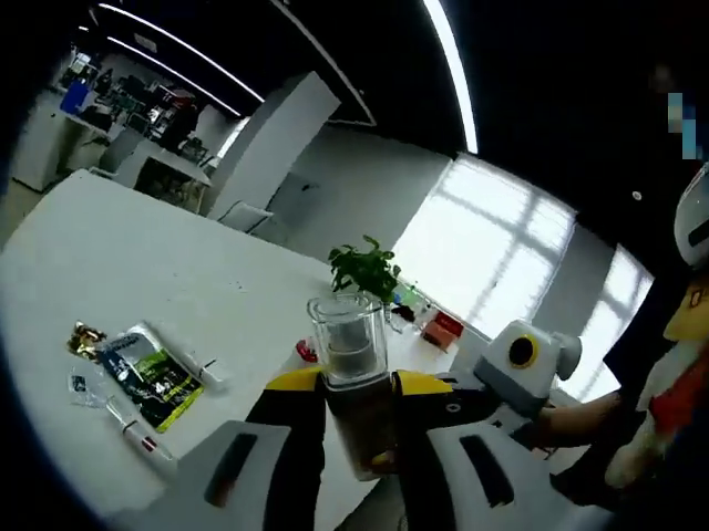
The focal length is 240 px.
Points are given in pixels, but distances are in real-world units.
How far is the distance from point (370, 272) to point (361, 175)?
2479 mm

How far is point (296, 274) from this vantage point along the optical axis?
43.07 inches

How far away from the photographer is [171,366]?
0.241 meters

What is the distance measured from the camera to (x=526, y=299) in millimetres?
2004

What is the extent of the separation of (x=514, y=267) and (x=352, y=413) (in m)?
2.635

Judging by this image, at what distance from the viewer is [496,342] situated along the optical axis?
170 millimetres

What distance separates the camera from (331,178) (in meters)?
3.373

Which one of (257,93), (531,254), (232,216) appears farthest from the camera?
(257,93)

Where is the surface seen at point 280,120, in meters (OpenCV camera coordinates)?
(-0.982, -1.797, 2.386)

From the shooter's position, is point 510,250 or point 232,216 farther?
point 510,250

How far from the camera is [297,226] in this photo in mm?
3429

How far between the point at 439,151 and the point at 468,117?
1005 millimetres

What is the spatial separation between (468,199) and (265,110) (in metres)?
2.823

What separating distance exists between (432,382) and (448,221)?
8.935 feet

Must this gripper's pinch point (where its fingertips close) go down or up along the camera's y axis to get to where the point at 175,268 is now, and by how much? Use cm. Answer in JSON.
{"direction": "up", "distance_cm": 4.1}

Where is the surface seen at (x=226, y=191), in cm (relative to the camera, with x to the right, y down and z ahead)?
(-161.7, -88.2, 241.1)

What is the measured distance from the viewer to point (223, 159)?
8.294 ft

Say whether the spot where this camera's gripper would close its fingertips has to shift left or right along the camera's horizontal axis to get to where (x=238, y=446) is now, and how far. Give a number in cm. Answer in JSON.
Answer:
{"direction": "left", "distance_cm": 3.3}

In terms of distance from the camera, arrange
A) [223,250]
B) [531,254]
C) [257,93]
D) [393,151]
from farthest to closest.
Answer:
[257,93] > [393,151] > [531,254] > [223,250]

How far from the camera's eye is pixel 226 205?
8.210 ft

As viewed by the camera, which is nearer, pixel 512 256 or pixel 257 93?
pixel 512 256

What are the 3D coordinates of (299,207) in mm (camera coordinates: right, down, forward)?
(-944, -897, 3509)

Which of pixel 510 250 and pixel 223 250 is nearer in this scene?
pixel 223 250

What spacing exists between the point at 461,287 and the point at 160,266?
2.516 metres

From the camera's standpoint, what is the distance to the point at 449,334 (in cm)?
138.0

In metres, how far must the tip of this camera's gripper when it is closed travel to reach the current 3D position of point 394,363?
0.745

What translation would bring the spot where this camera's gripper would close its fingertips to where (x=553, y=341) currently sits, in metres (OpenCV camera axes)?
(0.152, 0.009, 0.003)
